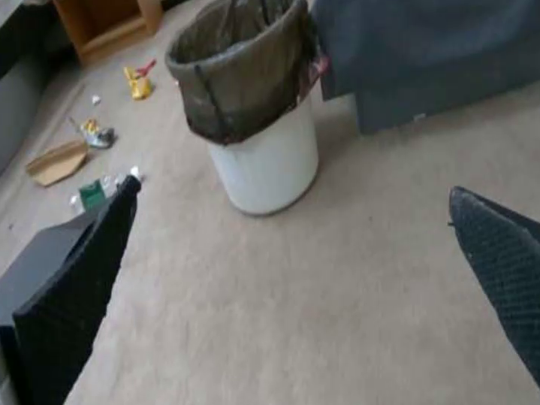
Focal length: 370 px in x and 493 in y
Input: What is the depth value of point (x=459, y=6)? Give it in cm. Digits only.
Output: 59
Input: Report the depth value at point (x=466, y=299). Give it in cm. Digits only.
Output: 47
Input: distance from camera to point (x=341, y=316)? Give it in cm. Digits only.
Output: 52
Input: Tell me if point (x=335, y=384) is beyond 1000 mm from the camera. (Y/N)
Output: N
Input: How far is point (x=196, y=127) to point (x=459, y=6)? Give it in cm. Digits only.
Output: 47
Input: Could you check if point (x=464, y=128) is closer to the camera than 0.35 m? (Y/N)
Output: N
